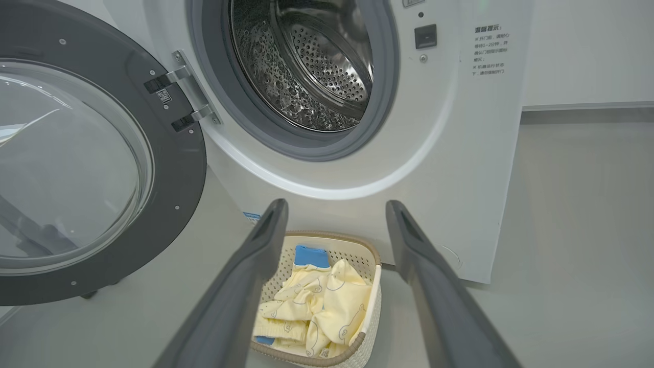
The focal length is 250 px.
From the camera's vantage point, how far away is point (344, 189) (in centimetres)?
44.3

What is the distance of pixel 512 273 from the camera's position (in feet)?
1.545

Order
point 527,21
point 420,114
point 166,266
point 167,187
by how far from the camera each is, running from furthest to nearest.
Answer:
point 166,266, point 167,187, point 420,114, point 527,21

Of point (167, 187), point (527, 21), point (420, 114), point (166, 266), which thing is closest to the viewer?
point (527, 21)

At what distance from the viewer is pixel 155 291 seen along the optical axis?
0.683 metres

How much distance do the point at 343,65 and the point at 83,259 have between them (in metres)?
0.666

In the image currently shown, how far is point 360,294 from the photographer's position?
40.2cm

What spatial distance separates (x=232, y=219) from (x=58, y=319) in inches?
22.81

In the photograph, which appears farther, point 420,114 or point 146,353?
point 146,353

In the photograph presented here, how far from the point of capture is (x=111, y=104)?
356mm

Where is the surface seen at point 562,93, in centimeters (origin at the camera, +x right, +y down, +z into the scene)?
(68.7, -25.3, 69.0)

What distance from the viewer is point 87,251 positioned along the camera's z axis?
399 millimetres

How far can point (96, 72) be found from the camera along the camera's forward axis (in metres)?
0.337

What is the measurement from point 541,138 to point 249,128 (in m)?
0.854

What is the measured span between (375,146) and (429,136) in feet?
0.260

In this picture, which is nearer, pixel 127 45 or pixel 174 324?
pixel 127 45

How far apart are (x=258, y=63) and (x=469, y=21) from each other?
1.638 ft

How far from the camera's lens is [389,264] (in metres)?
0.533

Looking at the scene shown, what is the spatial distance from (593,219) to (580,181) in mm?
125

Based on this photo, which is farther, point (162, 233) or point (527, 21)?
point (162, 233)

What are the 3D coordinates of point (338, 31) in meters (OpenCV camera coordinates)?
(0.036, -0.364, 0.607)

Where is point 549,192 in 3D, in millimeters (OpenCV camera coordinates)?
(547, 26, 590)

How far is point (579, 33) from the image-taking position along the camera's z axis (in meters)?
0.593
